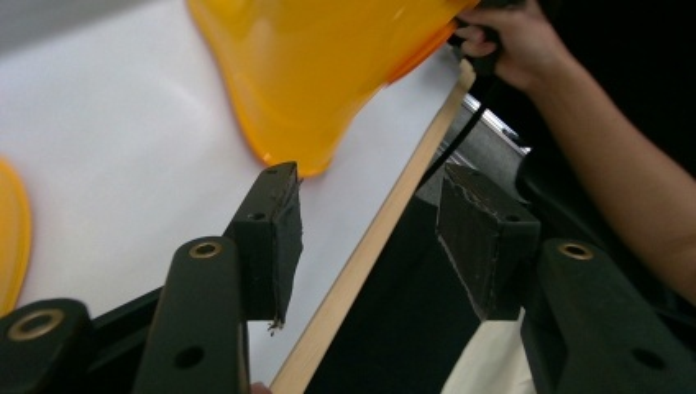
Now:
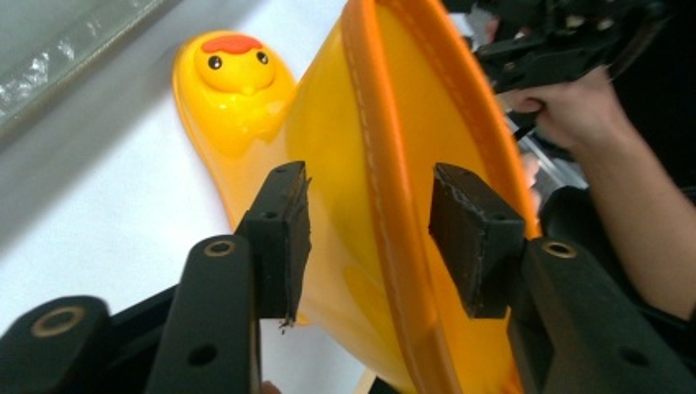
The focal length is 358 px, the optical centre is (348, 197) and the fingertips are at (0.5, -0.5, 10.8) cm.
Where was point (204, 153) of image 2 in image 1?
[205, 23]
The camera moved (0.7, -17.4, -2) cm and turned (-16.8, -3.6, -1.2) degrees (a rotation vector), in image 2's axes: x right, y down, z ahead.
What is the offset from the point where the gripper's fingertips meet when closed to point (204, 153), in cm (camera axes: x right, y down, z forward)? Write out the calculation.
Same point in image 1: (205, 23)
Lens distortion: small
With the camera's turn undone = (205, 23) rotated by (16.8, 3.6, 1.2) degrees = (208, -130)
Disparity in y = -130 - 153 = -283 px
Pixels from centre = -130 - 197 = -327 px
Depth = (focal length * move down - pixels from centre * move ahead) / disparity = (358 * (-17.4) - (-327) * (-2)) / (-283) = (-6229.2 - 654) / (-283) = -6883.2 / (-283) = 24.3 cm
Right of the camera = (x - centre x) * depth / focal length = (204 - 348) * 24.3 / 358 = -9.8 cm
Down from the camera = (y - centre y) * depth / focal length = (153 - 197) * 24.3 / 358 = -3.0 cm
Offset = (right, down, depth) - fingertips = (-9.8, -3.0, 24.3) - (0.5, -0.5, 10.8) = (-10.3, -2.5, 13.5) cm
If I closed now, would that point be between the fingertips? no
